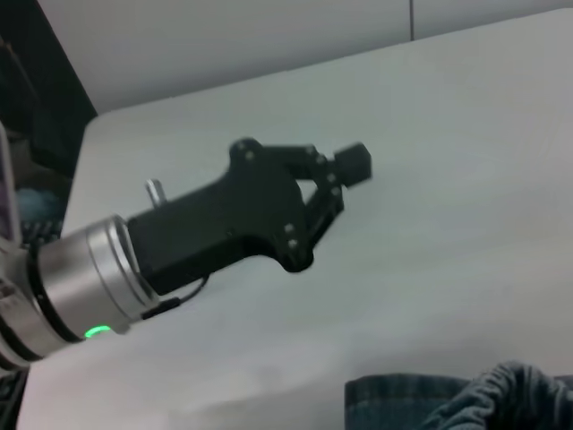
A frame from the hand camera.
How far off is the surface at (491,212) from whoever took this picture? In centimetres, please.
~44.1 centimetres

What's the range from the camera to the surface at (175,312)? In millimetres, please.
~430 millimetres

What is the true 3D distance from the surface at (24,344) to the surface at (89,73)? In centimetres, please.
~47.5 centimetres

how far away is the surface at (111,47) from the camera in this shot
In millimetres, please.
~633 millimetres

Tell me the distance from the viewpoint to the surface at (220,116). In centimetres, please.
~61.0 centimetres

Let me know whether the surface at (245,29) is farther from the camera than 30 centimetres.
Yes

